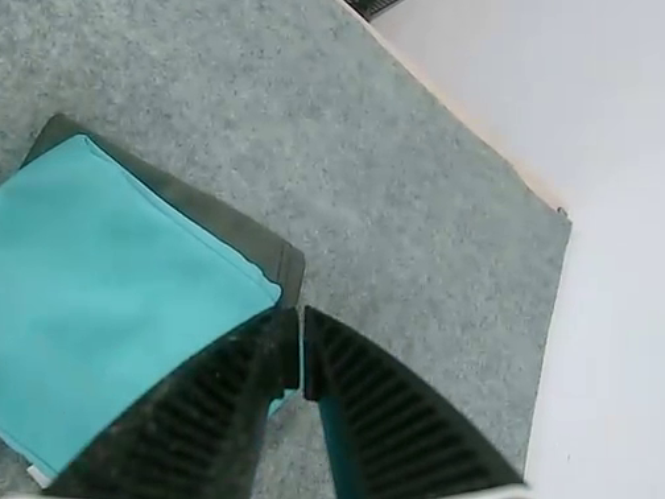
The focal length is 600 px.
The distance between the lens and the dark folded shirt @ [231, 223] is 0.363 metres.
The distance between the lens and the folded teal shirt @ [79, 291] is 0.288 metres.
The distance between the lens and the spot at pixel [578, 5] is 0.703 metres.
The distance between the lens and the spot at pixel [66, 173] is 0.296 metres.
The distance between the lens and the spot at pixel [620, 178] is 0.565 metres.
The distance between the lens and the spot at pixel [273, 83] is 0.413 metres.
